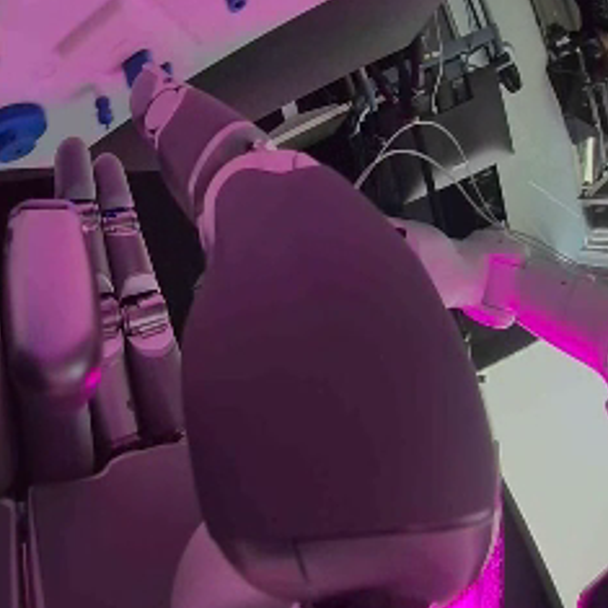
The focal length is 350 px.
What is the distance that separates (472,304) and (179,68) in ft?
1.524

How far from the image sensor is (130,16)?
0.514 feet

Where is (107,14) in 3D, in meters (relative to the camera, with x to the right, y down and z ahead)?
(-0.104, -0.131, 0.143)

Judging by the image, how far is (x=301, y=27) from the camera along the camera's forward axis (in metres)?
0.327

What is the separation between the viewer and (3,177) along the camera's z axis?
0.256 m

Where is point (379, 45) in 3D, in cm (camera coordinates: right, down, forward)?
(15.0, -35.2, 54.6)

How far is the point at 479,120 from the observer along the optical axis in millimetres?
1452

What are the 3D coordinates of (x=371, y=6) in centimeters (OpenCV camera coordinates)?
(9.7, -27.6, 35.8)

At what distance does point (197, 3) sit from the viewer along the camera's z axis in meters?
0.181

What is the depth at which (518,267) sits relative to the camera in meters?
0.500

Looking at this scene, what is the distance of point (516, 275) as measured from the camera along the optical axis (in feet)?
1.636

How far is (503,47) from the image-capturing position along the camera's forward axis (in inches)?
48.97

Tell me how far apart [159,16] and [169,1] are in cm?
1.5

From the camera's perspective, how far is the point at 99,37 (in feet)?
0.507

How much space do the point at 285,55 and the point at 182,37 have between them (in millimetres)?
209

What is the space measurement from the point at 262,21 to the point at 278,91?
0.298 metres
